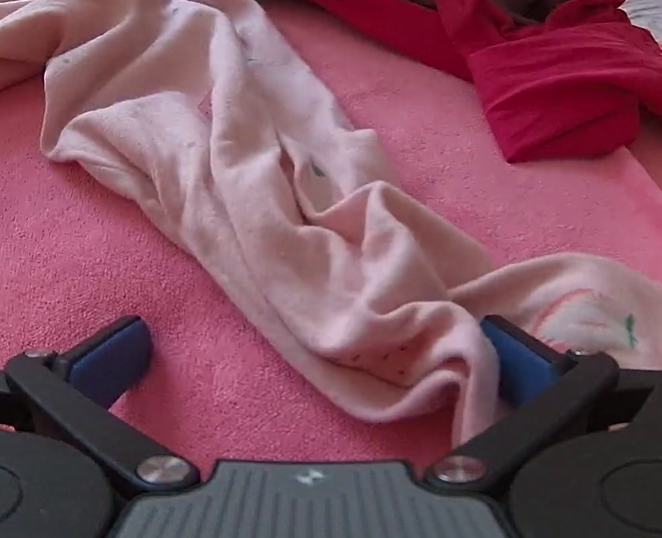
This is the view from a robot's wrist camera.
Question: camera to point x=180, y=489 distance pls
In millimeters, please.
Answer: Approximately 61 mm.

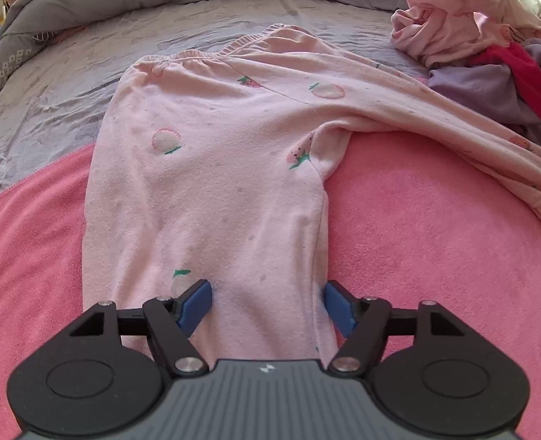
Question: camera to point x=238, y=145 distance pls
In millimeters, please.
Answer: Approximately 198 mm.

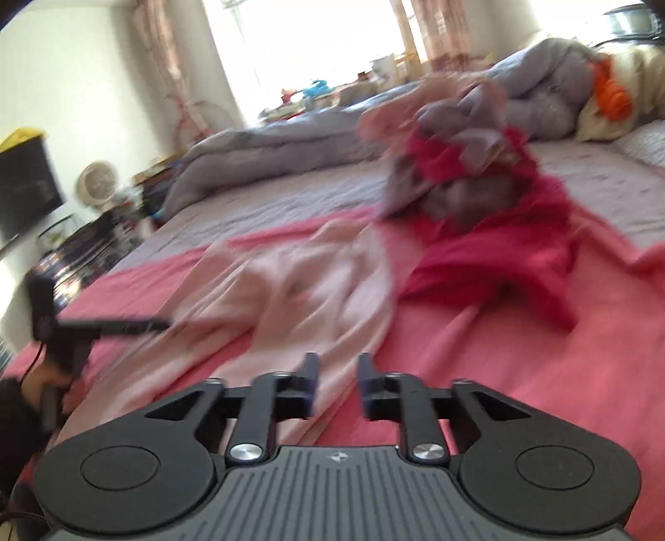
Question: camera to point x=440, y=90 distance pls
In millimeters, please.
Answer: Approximately 420 mm.

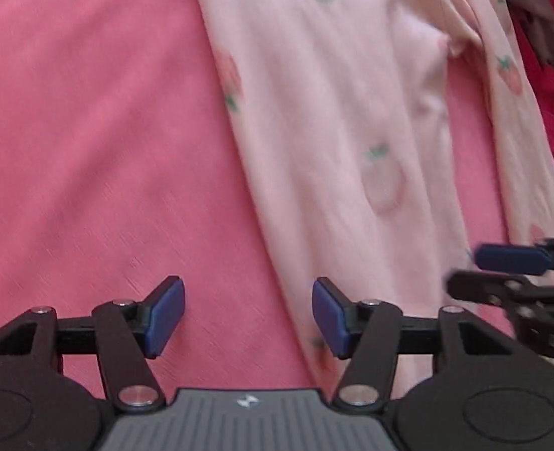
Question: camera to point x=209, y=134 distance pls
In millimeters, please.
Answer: Approximately 164 mm.

